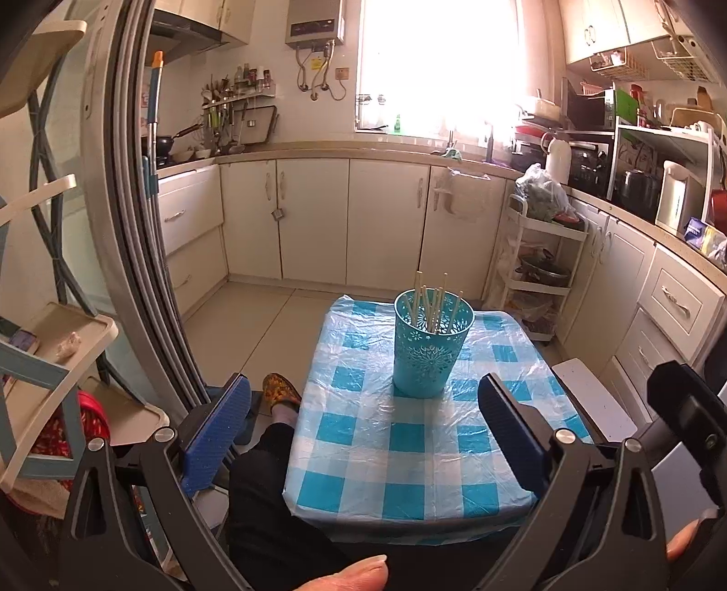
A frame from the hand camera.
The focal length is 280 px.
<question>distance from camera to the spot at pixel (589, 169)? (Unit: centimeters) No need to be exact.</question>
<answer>102 cm</answer>
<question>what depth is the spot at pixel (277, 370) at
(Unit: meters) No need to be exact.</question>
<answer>1.07 m</answer>
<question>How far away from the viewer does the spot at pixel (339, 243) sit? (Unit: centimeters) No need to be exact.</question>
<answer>140 cm</answer>
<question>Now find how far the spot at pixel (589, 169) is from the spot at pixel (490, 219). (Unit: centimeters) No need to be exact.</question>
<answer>69 cm</answer>
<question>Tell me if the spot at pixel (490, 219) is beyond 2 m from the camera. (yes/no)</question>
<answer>no</answer>
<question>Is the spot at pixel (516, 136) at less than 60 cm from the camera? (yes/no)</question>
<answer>no</answer>
